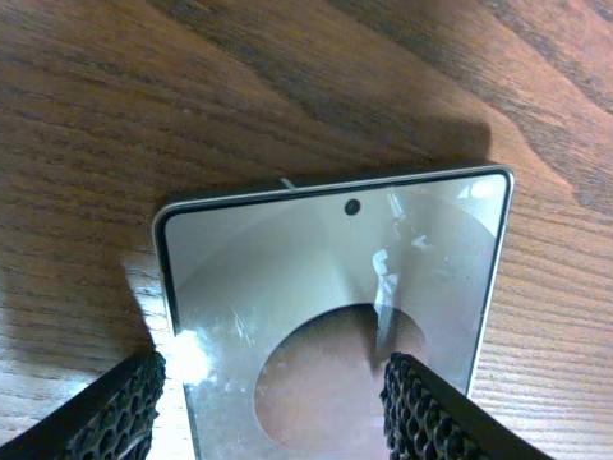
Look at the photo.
Q: What distance separates the spot at x=70, y=376 from the camera? Reply in plain English.
A: Looks like 8.9 cm.
Q: Check whether the distance from the camera to the spot at x=208, y=84 exceeds 4 cm.
A: Yes.
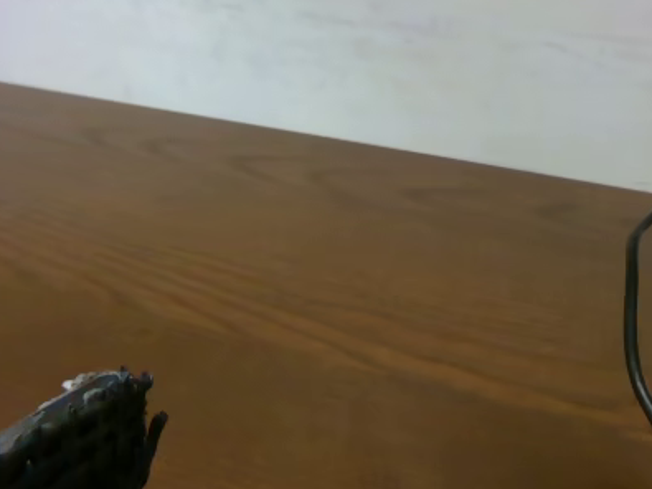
Q: What distance separates the spot at x=449, y=354 from the camera? Reply in plain English.
A: Looks like 35.0 cm.
Q: Check whether the distance from the camera to the spot at x=530, y=237 exceeds 30 cm.
A: Yes.
